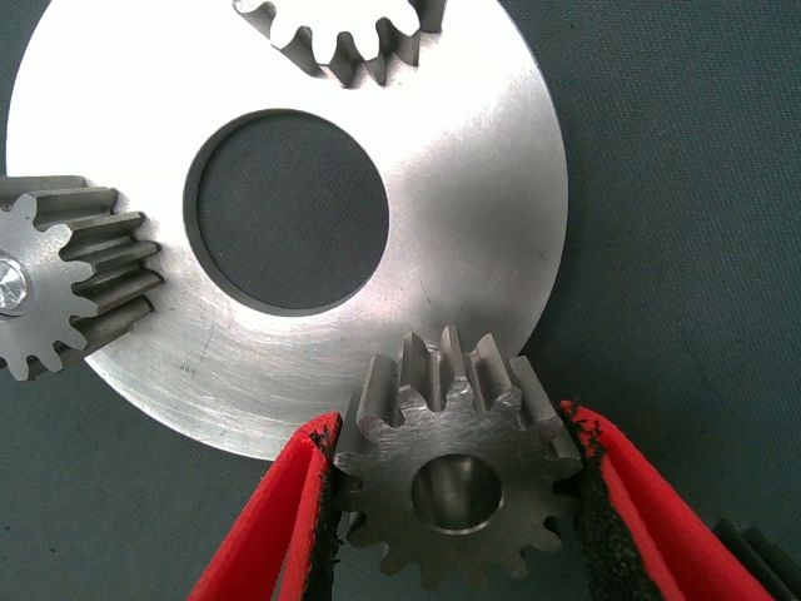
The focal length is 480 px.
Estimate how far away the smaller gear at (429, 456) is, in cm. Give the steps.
Real span ≈ 4.0 cm
Edge pixels: (335, 459), (578, 453)
Span in pixels = √((578 - 335)² + (459 - 453)²) = 243 px
Depth = focal length × real span / span in pixels = 480 × 4.0 / 243 = 7.9 cm
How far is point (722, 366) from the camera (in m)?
0.14
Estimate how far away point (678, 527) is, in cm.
6.5
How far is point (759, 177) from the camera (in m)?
0.12
